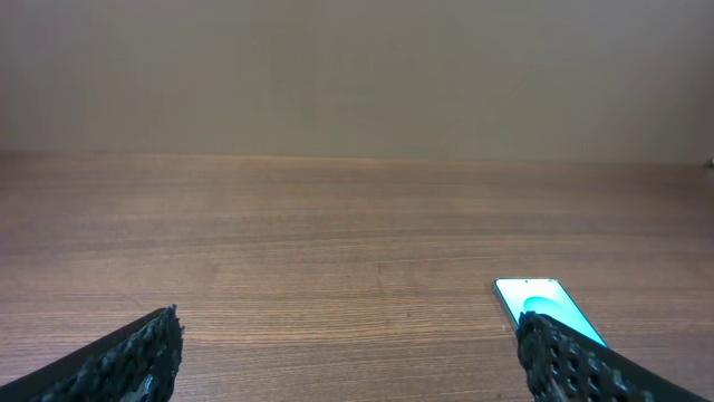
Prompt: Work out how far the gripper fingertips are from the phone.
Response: 31.7 cm

